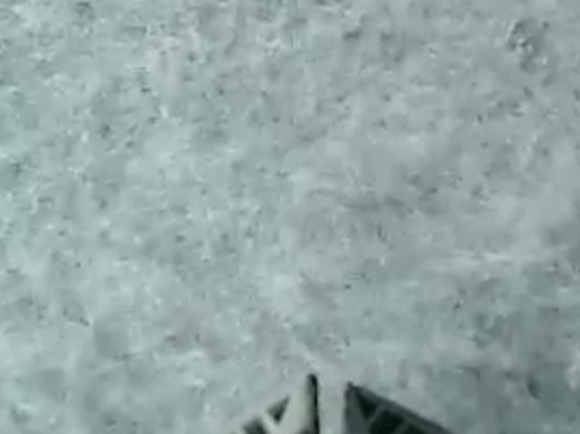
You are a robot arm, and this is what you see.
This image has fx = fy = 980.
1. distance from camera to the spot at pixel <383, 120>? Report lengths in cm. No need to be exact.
Around 21 cm.
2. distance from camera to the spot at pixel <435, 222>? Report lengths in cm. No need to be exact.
Around 19 cm.
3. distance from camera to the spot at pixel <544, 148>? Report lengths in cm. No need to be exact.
Around 19 cm.
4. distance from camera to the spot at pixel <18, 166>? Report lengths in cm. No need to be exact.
Around 22 cm.
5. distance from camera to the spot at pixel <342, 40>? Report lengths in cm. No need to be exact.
Around 22 cm.
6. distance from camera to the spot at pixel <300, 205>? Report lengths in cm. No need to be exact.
Around 20 cm.
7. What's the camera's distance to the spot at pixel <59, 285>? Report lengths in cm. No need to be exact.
Around 20 cm.
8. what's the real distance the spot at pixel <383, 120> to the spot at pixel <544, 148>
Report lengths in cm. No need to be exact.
Around 3 cm.
